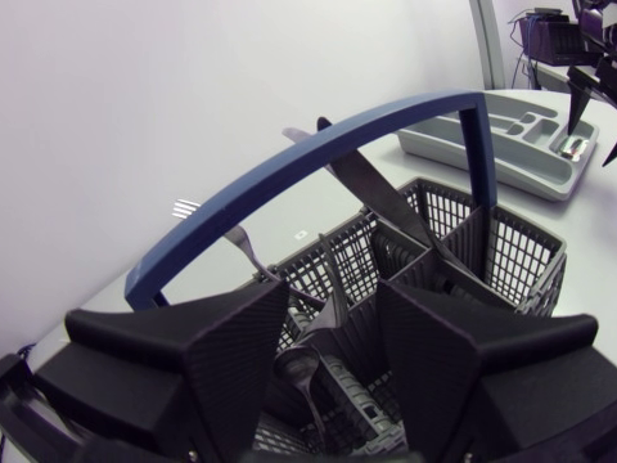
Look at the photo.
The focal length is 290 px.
Q: Depth reading at the spoon at pixel (295, 368)?
A: Maybe 15.8 centimetres.
Q: Tell me how far it is between the spoon at pixel (295, 368) and the point at (93, 268).
A: Looks like 61.9 centimetres.
Q: Tell me how far into the scene the point at (306, 23) sits, measured from the camera.
A: Maybe 58.5 centimetres.
